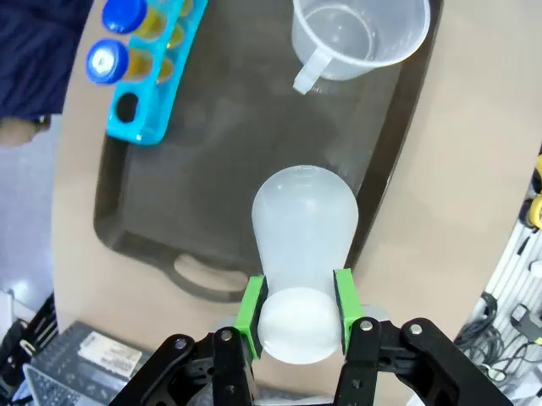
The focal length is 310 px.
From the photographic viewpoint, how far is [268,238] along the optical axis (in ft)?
0.592

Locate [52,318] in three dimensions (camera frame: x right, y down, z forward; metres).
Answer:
(-1.040, 0.523, 1.117)

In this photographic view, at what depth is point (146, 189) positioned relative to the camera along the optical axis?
32.0cm

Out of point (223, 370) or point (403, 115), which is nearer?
point (223, 370)

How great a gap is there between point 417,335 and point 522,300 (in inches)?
27.31

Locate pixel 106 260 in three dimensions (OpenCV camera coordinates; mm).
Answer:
(-214, 68, 352)

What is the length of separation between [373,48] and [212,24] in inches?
6.46

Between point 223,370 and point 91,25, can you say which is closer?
point 223,370

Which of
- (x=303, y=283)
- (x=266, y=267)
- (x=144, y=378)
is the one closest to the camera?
(x=144, y=378)

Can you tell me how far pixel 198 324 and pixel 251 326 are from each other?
0.294 metres

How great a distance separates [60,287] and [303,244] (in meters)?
0.402

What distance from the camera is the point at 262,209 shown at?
0.679ft

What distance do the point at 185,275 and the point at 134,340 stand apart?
6.20 inches

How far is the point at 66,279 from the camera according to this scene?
36.4 cm

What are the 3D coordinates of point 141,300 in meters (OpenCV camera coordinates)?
(-0.172, 0.122, 0.367)

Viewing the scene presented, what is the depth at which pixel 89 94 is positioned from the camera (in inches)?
11.51

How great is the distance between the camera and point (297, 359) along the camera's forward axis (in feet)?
0.405

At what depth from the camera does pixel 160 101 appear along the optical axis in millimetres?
263

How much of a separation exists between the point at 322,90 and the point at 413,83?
0.302 feet

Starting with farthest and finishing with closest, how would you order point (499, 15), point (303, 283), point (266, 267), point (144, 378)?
point (499, 15), point (266, 267), point (303, 283), point (144, 378)

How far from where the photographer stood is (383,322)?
0.108 m

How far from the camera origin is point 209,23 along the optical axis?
268 millimetres
